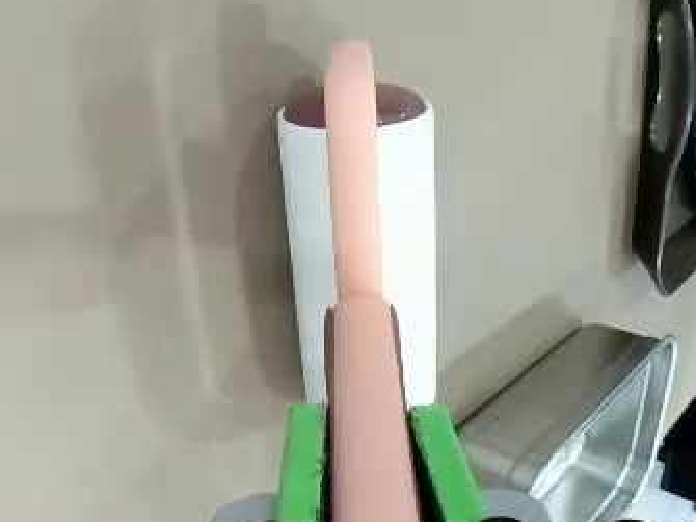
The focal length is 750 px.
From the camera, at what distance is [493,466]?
31.7 cm

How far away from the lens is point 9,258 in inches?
6.70

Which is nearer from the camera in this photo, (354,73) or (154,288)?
(354,73)

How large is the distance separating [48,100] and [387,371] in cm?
10.1

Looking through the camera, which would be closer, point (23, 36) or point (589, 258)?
point (23, 36)

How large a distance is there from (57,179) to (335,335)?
0.08 metres

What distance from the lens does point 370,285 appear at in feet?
0.56

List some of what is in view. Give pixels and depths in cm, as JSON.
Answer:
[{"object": "lint roller", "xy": [360, 227], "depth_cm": 17.0}]

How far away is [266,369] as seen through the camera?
0.25m

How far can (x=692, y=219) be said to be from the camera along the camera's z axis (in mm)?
542

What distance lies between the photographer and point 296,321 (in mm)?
251

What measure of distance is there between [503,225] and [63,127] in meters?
0.21

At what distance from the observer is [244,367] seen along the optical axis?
0.785 ft

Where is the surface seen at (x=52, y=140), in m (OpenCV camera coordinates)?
(-0.071, -0.029, 0.171)

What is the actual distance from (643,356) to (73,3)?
0.33 metres

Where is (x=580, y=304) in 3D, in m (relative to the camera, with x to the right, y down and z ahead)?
(0.136, 0.026, 0.428)

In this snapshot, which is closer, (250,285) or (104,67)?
(104,67)

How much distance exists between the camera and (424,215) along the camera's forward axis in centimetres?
20.2
